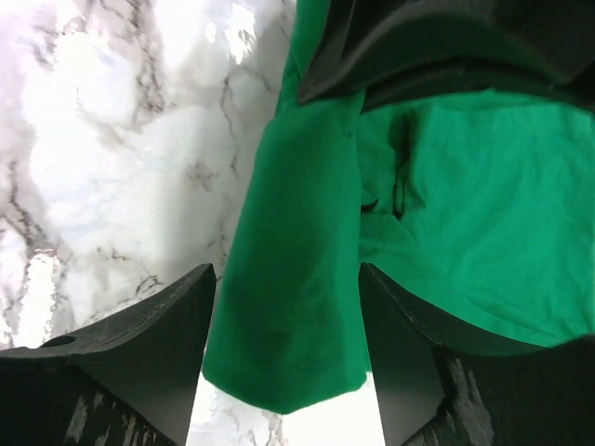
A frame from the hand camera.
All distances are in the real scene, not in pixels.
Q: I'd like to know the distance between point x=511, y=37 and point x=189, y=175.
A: 0.155 metres
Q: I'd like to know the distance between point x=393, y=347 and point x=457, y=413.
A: 0.036 metres
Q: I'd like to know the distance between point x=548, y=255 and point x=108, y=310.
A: 0.306 metres
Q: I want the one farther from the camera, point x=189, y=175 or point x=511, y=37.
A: point x=189, y=175
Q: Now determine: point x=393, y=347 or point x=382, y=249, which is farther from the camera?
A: point x=382, y=249
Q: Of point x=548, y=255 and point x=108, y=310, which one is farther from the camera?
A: point x=548, y=255
